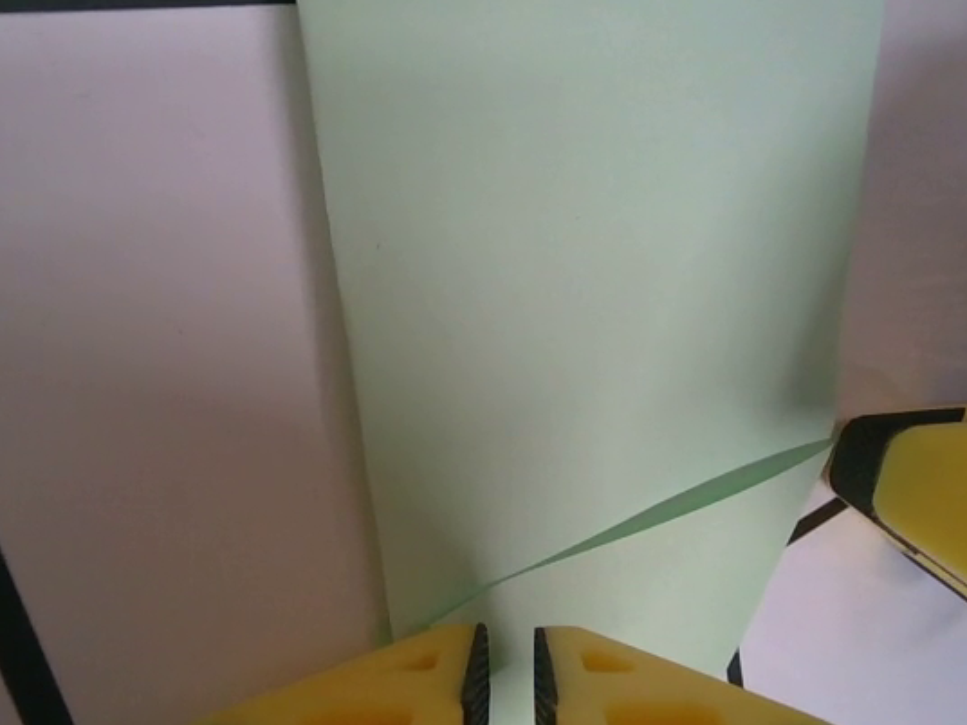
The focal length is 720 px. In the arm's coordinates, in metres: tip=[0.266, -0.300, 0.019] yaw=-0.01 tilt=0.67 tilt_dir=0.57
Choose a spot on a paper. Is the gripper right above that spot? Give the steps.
Paper: at (590, 163)
Spot straight below the gripper: (469, 627)
Offset right in the picture ≈ 0.019 m
Offset up in the picture ≈ 0.067 m
Picture right, in the arm's axes = (cos(yaw), sin(yaw)) = (cos(-0.01), sin(-0.01)) = (1.000, -0.010)
Picture up, in the arm's axes = (-sin(yaw), cos(yaw)) = (0.010, 1.000)
Move = offset right × picture right + offset up × picture up = 0.019 × (1.000, -0.010) + 0.067 × (0.010, 1.000) = (0.020, 0.067) m
New position = tip + move = (0.266, -0.300) + (0.020, 0.067) = (0.286, -0.233) m
Length of the move = √(0.020² + 0.067²) = 0.070 m
Lined up (within 0.02 m)? 0.070 ≥ 0.02, so no
